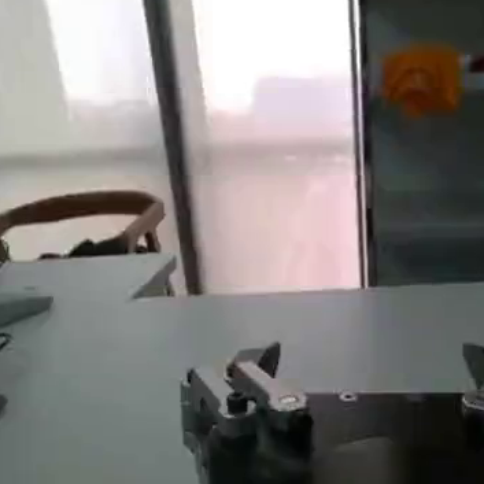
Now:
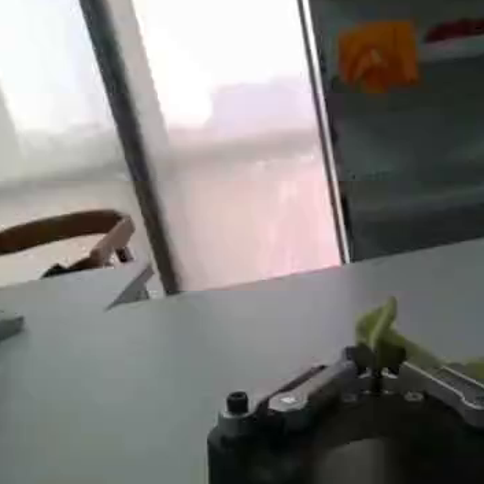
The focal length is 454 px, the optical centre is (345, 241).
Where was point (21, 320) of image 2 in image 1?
[50, 299]
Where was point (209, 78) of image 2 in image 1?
[254, 78]
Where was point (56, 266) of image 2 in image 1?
[87, 242]
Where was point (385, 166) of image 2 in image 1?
[416, 185]
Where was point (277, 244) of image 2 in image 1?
[299, 247]
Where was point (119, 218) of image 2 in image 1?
[152, 202]
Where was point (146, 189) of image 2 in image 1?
[180, 177]
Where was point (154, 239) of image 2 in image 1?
[181, 226]
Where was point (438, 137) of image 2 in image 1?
[472, 163]
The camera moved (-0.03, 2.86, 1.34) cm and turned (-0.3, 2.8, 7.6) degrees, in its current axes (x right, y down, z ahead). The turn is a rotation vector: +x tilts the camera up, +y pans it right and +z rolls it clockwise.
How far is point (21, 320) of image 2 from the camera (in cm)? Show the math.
Match in image 1: (50, 299)
Lens distortion: small
With the camera's turn undone = (50, 299) rotated by (0.3, -2.8, -7.6) degrees = (28, 340)
Parallax in y = 340 − 320 = 20 px
Pixels from centre = 340 − 241 = 99 px
Depth = (focal length × move down − pixels from centre × move ahead) / parallax = (454 × 2.86 − 99 × 1.34) / 20 = (1298.44 − 132.66) / 20 = 1165.78 / 20 = 58.3 cm
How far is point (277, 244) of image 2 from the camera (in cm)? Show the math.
Match in image 1: (299, 247)
Lens distortion: small
With the camera's turn undone = (299, 247) rotated by (0.3, -2.8, -7.6) degrees = (278, 252)
Parallax in y = 252 − 244 = 8 px, too small to triangulate
Depth by eye ≈ 174.3 cm
